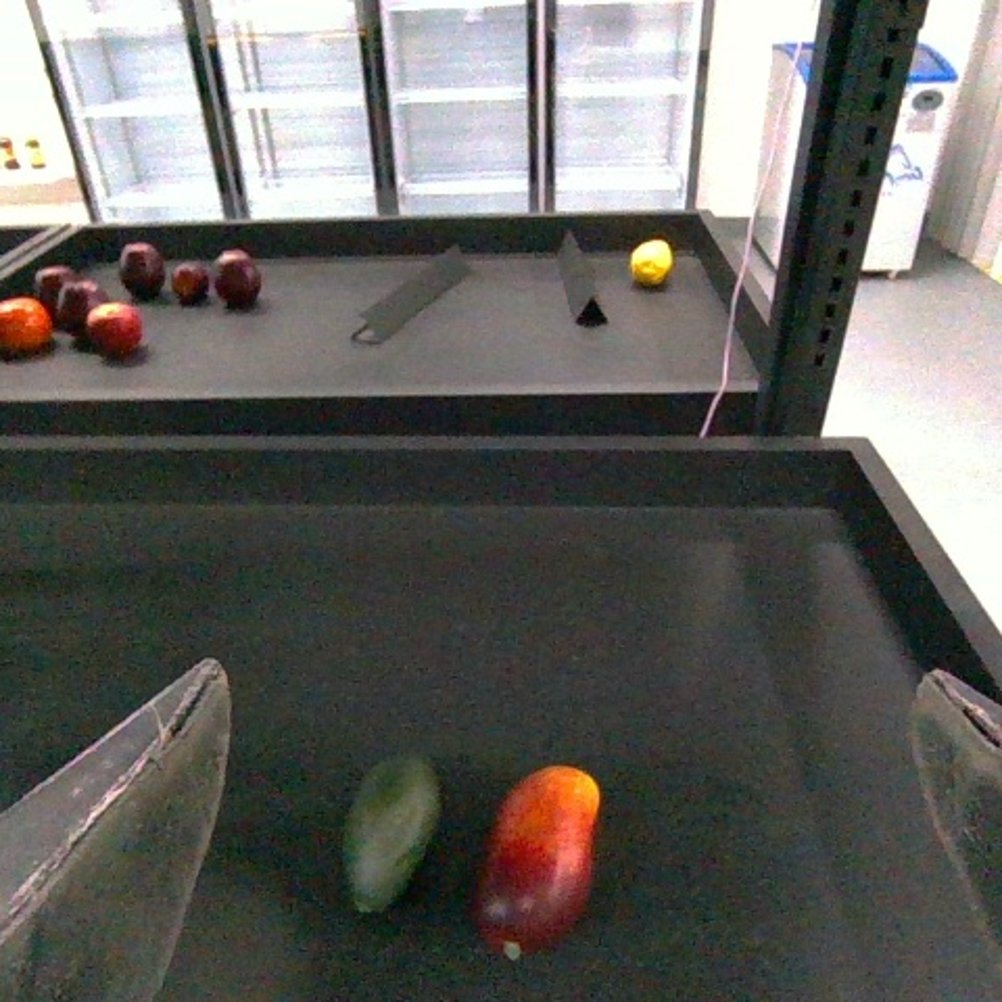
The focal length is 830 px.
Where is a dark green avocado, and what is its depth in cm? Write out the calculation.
Position in the image: (391, 827)
Edges: (358, 910), (416, 756)
Size in the image = sqrt((416 - 358)^2 + (910 - 756)^2) = 165 px
True size: about 9.6 cm
Distance = focal length * true size / size in the image = 830 * 9.6 / 165 = 48.3 cm
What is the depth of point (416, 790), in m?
0.513
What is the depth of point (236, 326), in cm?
127.8
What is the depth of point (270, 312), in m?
1.326
